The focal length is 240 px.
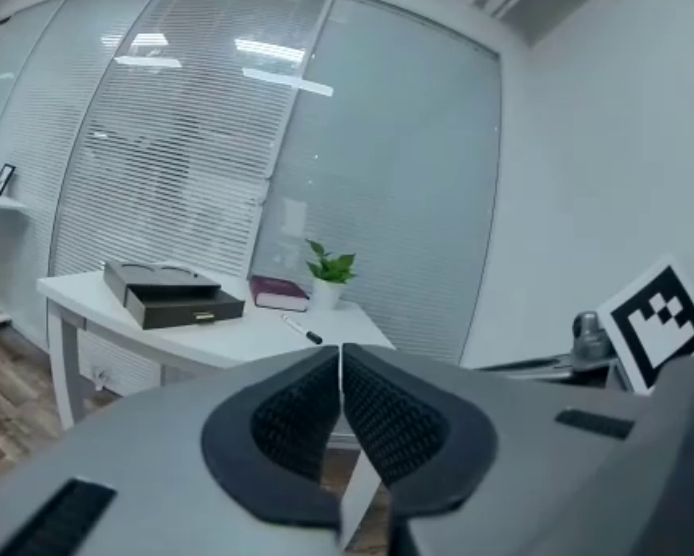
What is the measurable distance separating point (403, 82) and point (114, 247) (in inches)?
62.19

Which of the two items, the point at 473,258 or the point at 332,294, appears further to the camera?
the point at 473,258

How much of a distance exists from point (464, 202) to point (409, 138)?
409 millimetres

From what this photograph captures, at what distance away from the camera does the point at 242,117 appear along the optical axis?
836 mm

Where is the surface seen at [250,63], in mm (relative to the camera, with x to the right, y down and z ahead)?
(-448, -971, 791)

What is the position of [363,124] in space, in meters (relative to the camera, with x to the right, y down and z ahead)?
(0.076, -0.678, 0.931)

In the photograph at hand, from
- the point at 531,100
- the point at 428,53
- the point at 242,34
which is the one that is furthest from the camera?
the point at 531,100

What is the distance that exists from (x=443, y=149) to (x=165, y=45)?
1535 millimetres

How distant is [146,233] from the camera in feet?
2.764

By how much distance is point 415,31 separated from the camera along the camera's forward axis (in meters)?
0.886

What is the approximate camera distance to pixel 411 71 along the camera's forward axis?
0.923 metres

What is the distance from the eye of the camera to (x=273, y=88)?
83.4 cm

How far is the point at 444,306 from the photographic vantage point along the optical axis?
113.5 centimetres

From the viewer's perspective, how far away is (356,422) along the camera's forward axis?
0.351ft

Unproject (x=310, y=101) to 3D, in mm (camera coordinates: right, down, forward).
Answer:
(-162, -768, 875)

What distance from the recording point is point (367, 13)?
826 millimetres

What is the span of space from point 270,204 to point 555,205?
131.5 cm

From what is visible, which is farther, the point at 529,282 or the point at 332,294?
the point at 529,282

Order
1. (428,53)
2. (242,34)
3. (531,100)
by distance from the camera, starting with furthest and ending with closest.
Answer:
(531,100)
(428,53)
(242,34)

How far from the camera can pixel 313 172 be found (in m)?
0.932

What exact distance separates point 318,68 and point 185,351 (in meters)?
1.206

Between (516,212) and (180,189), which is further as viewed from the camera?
(516,212)

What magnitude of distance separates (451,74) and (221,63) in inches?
46.94
